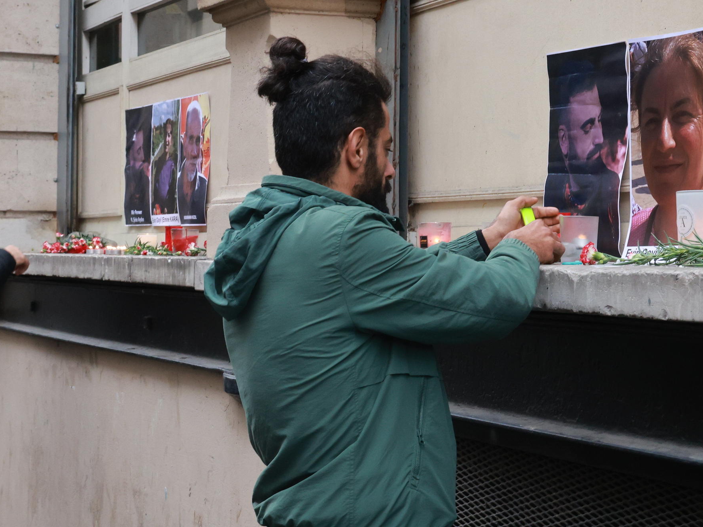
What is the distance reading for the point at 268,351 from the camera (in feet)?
8.39

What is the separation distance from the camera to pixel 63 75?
26.0 feet

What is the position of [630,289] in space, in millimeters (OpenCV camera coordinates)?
(676, 63, 2704)

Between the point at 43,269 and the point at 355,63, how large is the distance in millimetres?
4452

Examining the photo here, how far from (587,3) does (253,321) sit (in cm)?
169

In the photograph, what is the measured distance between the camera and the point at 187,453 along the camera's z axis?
5297 millimetres

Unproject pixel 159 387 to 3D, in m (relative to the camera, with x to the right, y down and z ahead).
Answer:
(-0.92, 0.60, 5.57)

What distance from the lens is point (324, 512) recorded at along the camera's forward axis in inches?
97.9

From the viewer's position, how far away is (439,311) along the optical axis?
7.88 feet

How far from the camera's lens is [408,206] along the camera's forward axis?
14.7 feet

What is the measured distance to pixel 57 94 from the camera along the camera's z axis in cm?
793

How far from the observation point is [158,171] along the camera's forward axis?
6.49 meters

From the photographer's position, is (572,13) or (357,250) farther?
(572,13)

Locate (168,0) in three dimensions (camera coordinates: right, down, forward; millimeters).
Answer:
(-1062, -1530, 6623)

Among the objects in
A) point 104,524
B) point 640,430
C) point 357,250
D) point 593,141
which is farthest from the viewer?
point 104,524

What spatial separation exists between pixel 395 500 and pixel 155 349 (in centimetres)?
333

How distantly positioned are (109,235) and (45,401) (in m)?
1.11

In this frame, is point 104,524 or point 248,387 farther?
point 104,524

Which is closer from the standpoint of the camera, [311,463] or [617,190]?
[311,463]

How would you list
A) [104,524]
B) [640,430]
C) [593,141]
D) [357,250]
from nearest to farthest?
[357,250], [640,430], [593,141], [104,524]

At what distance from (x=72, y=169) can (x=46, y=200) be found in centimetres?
28

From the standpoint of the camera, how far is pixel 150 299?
18.6ft

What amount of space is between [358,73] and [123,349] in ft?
11.3
